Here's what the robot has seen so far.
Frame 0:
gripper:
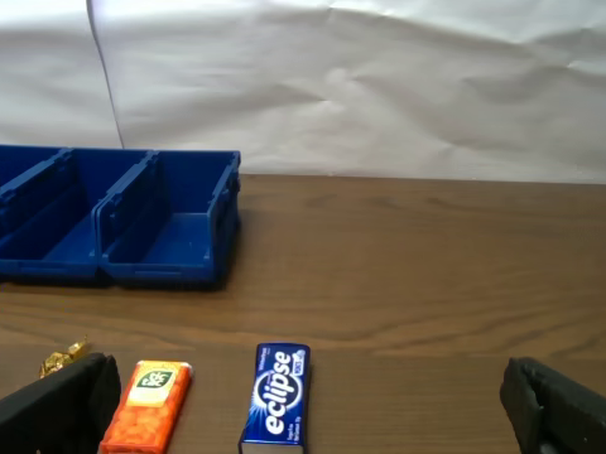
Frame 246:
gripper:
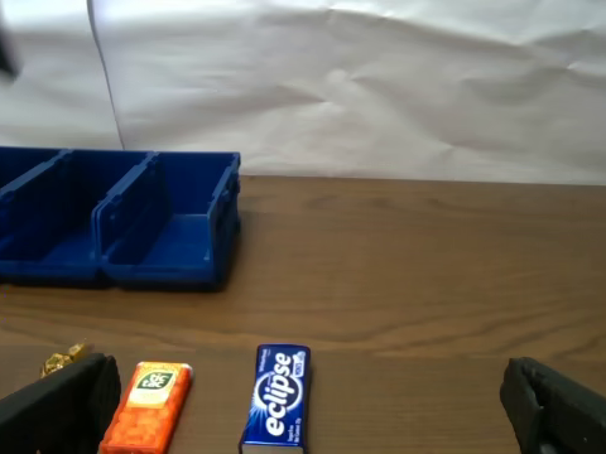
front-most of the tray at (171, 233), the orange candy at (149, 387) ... The orange candy
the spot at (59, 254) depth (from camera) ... 43.2 cm
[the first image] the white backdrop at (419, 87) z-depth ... 53.7 cm
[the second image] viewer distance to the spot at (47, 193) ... 42.7 cm
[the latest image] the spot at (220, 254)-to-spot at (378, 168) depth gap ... 22.2 cm
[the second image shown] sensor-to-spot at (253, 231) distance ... 47.9 cm
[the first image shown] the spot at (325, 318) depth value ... 35.3 cm
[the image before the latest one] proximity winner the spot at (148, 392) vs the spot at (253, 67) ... The spot at (148, 392)
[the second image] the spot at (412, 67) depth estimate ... 52.4 cm
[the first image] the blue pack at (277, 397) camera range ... 25.3 cm
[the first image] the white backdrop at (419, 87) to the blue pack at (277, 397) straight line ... 43.8 cm
